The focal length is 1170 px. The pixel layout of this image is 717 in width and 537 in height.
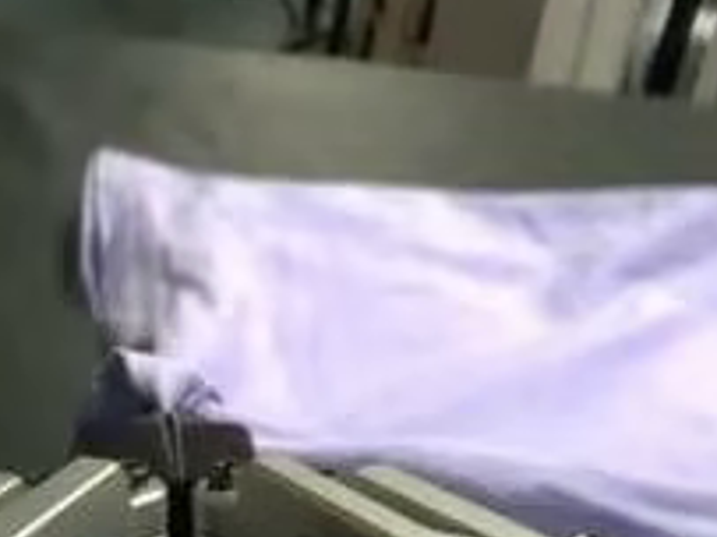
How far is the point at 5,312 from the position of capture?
1.109 ft

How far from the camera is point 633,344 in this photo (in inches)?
15.03

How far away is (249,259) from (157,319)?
42 mm

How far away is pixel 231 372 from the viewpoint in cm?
32.8

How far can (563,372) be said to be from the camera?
1.186 ft

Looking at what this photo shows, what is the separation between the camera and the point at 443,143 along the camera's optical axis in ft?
1.711

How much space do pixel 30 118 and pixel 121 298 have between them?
0.144 m

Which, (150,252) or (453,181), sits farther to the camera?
(453,181)

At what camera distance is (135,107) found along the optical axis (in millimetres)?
487

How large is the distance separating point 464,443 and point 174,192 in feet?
0.438

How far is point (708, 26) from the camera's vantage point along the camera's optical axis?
2.828 m

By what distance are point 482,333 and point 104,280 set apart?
118 millimetres

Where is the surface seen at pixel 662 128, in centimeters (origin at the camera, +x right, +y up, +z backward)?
(14.0, 6.8, -58.8)

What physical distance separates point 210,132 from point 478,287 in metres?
0.143

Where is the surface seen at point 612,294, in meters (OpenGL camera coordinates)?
(0.081, -0.008, -0.411)

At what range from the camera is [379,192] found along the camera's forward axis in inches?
16.82

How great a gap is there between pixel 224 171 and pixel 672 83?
7.156 ft

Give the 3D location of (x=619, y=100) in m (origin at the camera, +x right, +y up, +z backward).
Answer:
(0.126, 0.085, -0.612)

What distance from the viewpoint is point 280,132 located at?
495 mm
